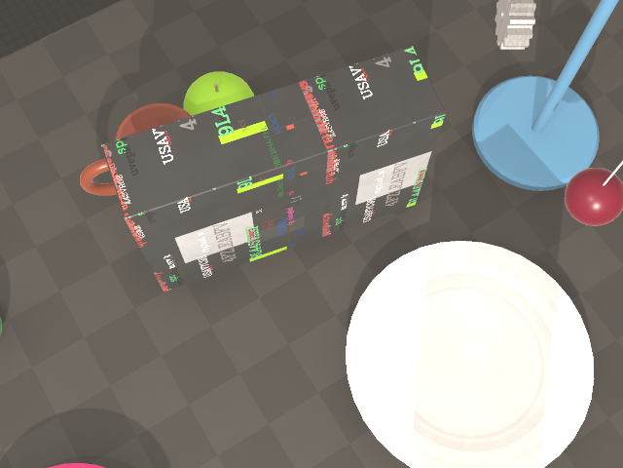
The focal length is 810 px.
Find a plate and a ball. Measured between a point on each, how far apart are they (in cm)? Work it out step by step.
Plate: pixel (469, 360), depth ≈ 64.5 cm
Ball: pixel (594, 197), depth ≈ 55.7 cm
Offset in the image plane ≈ 14.2 cm
Depth offset = 64.5 − 55.7 = 8.8 cm
Distance = √(offset in the image plane² + depth offset²) = √(14.2² + 8.8²) = 16.7 cm
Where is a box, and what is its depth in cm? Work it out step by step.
Position in the image: (277, 167)
Edges: (126, 220), (445, 113)
Size in pixels = √((445 − 126)² + (220 − 113)²) = 336 px
Real size ≈ 22.3 cm
Distance = focal length × real size ÷ size in pixels = 810 × 22.3 ÷ 336 = 53.8 cm
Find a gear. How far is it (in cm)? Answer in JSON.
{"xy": [514, 22], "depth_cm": 49.2}
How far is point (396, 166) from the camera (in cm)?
60.3
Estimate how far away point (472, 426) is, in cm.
62.7
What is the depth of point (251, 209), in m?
0.577
